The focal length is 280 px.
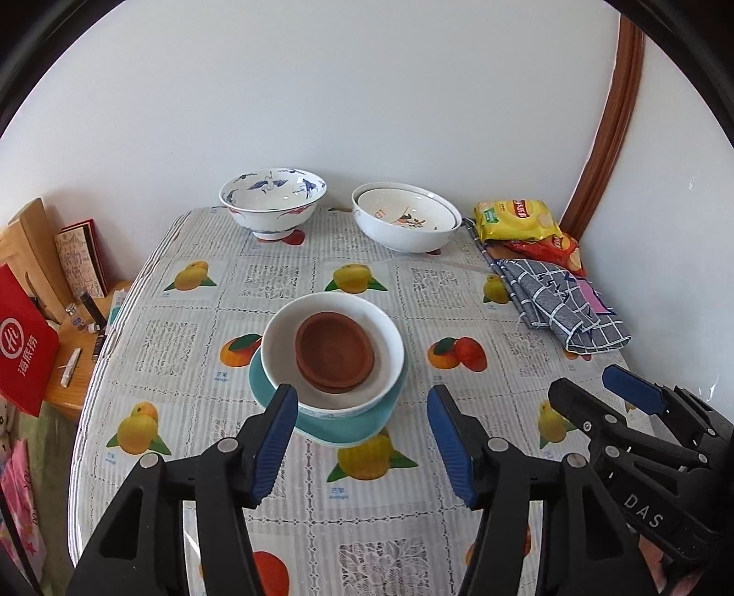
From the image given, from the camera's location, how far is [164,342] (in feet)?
0.95

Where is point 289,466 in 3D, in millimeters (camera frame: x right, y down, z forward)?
(-67, 136, 229)

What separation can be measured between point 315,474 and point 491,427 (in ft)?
0.65

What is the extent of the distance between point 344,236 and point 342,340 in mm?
276

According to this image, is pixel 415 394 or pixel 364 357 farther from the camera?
pixel 415 394

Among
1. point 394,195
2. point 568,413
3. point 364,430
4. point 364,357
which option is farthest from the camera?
point 394,195

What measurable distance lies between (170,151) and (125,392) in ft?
1.54

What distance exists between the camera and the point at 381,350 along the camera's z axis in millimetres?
262

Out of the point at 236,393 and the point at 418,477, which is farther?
the point at 236,393

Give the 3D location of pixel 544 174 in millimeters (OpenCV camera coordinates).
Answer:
(457, -363, 530)

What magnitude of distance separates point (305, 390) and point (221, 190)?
0.37m

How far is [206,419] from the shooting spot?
0.24 meters

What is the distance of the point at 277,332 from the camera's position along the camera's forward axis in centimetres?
24.4

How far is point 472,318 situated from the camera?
15.35 inches

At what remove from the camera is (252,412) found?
0.26m

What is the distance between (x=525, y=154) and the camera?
0.49 m

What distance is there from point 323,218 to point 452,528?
0.53m

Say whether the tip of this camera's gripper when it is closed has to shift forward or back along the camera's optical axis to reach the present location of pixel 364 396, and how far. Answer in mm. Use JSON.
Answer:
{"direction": "forward", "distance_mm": 103}

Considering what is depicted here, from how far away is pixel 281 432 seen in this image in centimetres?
9.3

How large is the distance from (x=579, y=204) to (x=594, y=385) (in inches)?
20.47

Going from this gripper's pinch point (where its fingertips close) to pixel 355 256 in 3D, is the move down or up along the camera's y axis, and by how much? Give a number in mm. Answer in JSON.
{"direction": "up", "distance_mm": 136}

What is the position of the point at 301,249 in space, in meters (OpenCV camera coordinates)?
(-0.098, -0.113, 0.441)

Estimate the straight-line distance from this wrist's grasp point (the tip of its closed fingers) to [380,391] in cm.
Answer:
10.5

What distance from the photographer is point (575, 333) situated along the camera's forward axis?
1.241 ft

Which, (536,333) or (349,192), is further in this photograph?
(349,192)

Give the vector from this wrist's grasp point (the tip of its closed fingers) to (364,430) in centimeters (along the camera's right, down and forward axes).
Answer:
(0.2, 5.9, 9.7)

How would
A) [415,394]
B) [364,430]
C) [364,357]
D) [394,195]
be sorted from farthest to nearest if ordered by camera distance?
1. [394,195]
2. [415,394]
3. [364,357]
4. [364,430]
